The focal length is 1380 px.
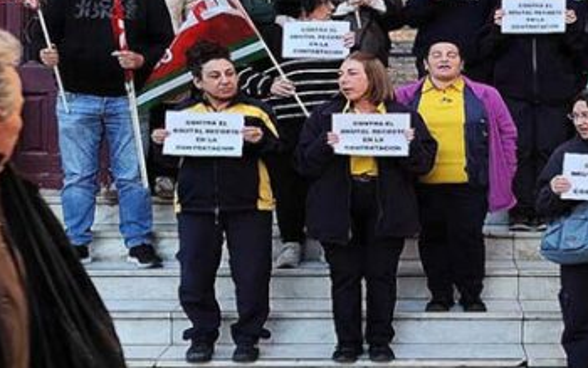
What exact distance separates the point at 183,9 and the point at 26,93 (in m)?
1.43

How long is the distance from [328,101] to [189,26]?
99cm

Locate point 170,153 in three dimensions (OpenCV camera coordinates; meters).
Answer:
(-0.70, -0.17, 7.88)

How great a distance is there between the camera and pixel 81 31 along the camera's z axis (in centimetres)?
912

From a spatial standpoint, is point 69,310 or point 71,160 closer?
point 69,310

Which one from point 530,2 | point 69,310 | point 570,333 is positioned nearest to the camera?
point 69,310

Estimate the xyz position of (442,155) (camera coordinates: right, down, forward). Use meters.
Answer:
(0.89, -0.17, 8.26)

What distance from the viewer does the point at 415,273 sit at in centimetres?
904

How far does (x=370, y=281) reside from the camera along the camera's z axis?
8.04 meters

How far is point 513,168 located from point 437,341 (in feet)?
3.81

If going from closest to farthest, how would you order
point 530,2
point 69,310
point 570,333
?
point 69,310 → point 570,333 → point 530,2

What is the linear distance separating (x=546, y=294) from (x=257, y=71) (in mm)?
2383

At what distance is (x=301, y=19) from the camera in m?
9.02

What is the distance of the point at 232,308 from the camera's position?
8.73m

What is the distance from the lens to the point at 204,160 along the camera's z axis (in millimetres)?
7998

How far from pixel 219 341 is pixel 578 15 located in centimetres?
318

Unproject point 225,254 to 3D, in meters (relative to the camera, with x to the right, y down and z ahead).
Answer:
(-0.46, 0.48, 9.37)

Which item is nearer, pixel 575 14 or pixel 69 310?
pixel 69 310

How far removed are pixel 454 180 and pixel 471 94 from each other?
1.81 ft

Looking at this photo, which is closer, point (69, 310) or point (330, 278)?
point (69, 310)

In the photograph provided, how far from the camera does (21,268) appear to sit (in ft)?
9.59

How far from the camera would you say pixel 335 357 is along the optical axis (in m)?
8.05

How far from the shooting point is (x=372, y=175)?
796 centimetres
